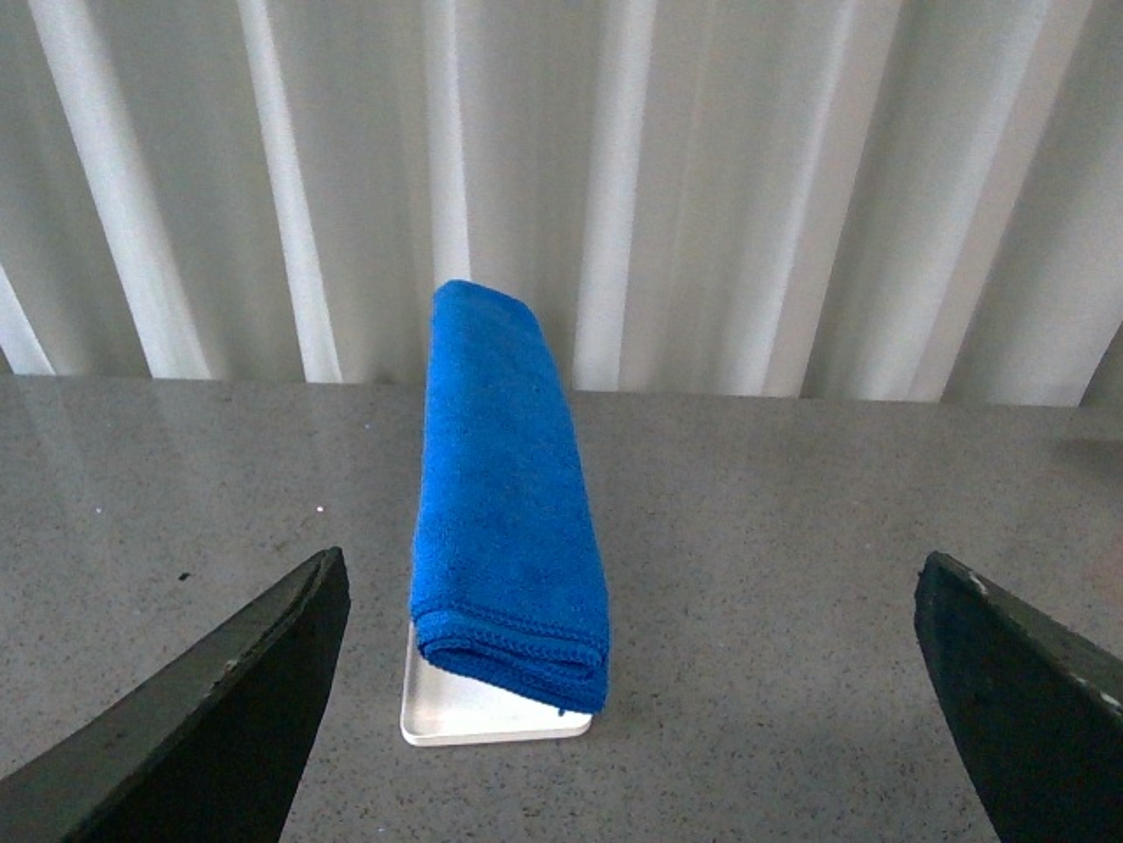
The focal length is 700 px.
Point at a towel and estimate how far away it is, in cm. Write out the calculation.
Location: (509, 510)
Edge pixels: (420, 491), (588, 500)
Size in pixels = sqrt((588 - 420)^2 + (500 - 491)^2) = 168 px
Physical size: about 8.9 cm
Distance from the camera = focal length * physical size / size in pixels = 700 * 8.9 / 168 = 37.1 cm
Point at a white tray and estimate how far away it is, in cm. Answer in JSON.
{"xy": [474, 712], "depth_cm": 39.2}
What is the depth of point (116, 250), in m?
0.651
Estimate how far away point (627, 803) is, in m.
0.351
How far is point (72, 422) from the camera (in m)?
0.648
